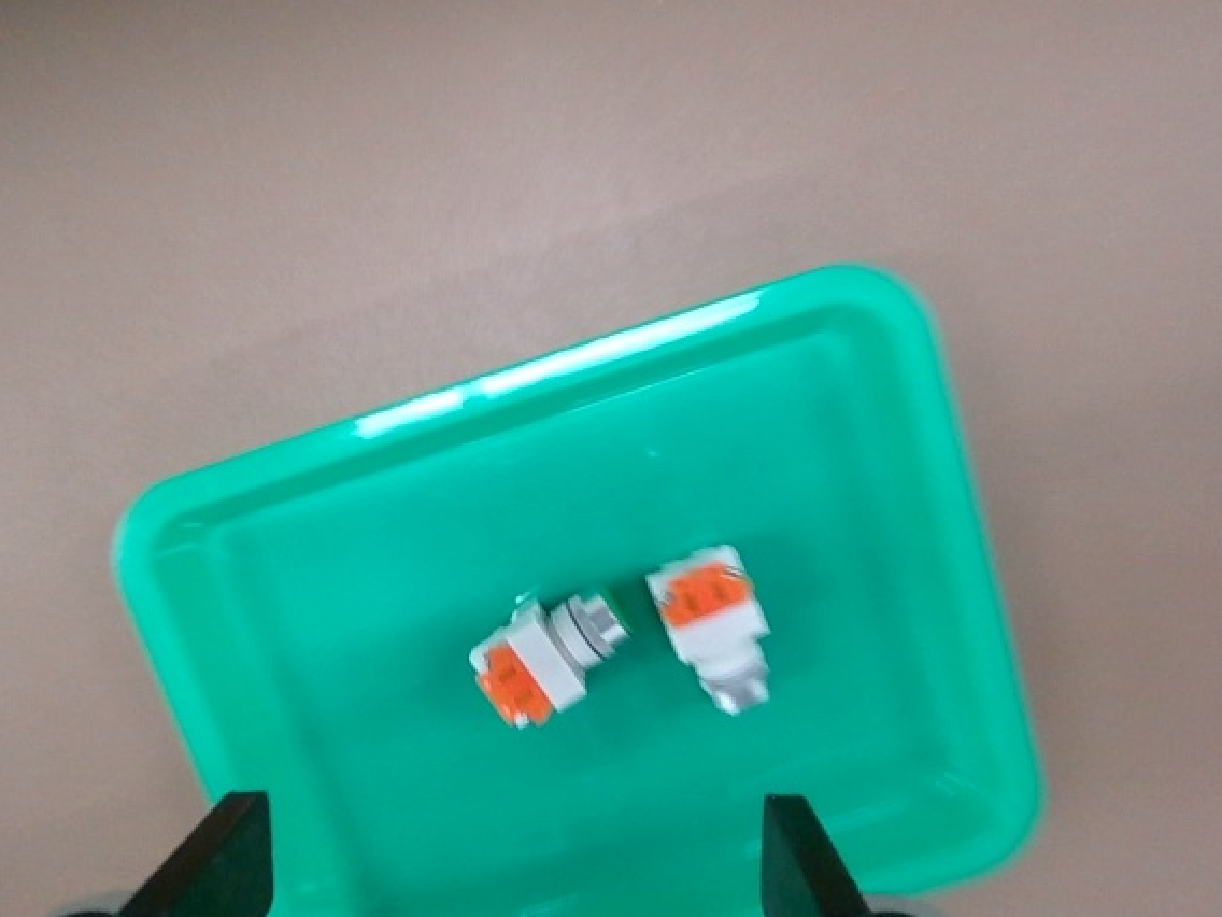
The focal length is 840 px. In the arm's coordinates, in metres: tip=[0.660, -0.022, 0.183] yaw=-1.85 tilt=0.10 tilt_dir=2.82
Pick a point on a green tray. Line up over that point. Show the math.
Green tray: pixel (467, 859)
Going straight down, the gripper lands at: (550, 560)
Offset right in the image ≈ -0.041 m
Offset up in the image ≈ -0.139 m
Image right, in the arm's axes = (cos(yaw), sin(yaw)) = (cos(-1.85), sin(-1.85)) = (-0.276, -0.961)
Image up, in the arm's axes = (-sin(yaw), cos(yaw)) = (0.961, -0.276)
Move = offset right · image right + offset up · image up = -0.041 · (-0.276, -0.961) + (-0.139) · (0.961, -0.276) = (-0.122, 0.078) m
Goal = tip + move = (0.660, -0.022) + (-0.122, 0.078) = (0.538, 0.056) m
Distance to move = √((-0.122)² + 0.078²) = 0.145 m
Lined up before moving (within 0.02 m)? 0.145 ≥ 0.02, so no
